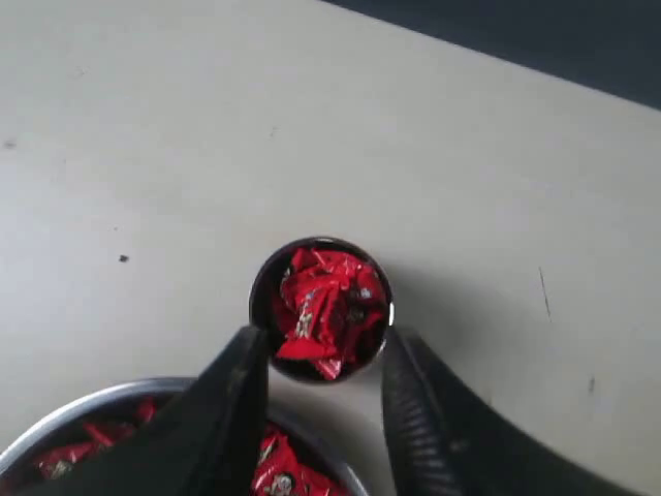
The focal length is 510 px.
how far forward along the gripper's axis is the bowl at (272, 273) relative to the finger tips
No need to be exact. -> around 11 cm
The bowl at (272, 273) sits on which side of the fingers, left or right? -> left
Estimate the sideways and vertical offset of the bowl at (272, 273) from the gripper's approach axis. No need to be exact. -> 2 cm left, 3 cm down
